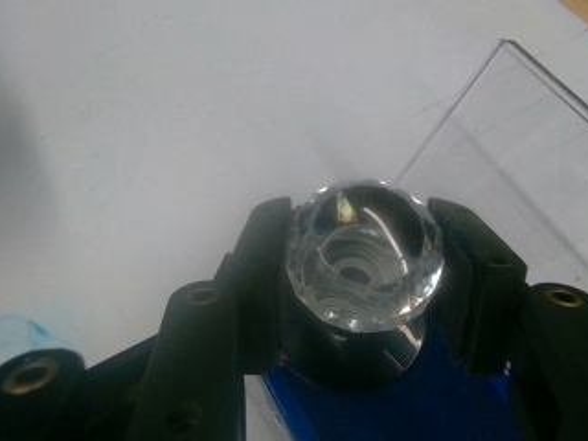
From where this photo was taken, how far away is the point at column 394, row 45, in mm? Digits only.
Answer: 253
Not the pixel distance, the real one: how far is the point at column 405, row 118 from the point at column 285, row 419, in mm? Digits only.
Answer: 168
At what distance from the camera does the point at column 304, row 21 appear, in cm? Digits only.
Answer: 26.3
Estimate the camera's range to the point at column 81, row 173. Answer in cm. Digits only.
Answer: 21.1
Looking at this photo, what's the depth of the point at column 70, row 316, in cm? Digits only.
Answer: 17.8
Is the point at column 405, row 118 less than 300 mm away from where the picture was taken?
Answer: Yes
